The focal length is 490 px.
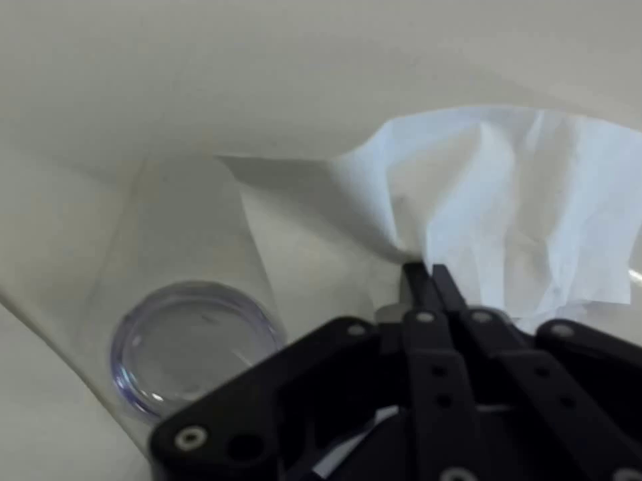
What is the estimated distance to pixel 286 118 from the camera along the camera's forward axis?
201 millimetres

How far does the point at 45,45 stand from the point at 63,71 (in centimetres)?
1.0

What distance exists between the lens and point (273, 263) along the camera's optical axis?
221 mm

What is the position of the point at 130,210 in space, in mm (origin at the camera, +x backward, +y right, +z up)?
(-210, -80, 13)

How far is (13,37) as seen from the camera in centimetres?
18.5

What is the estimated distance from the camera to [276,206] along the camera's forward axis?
21.0 cm

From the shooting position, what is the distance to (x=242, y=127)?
0.655 ft

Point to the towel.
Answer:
(505, 201)

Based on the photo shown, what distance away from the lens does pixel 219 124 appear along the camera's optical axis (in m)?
0.198

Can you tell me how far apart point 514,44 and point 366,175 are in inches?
3.78

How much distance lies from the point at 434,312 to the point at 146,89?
0.142m

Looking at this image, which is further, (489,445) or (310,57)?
(310,57)

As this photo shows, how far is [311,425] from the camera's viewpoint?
0.356 ft

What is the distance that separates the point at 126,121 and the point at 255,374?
13.8cm

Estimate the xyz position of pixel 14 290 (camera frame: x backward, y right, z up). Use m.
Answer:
(-0.217, -0.133, -0.022)

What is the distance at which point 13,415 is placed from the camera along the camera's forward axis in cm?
23.4

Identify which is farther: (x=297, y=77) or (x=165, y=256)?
(x=165, y=256)

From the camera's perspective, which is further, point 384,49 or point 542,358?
point 384,49
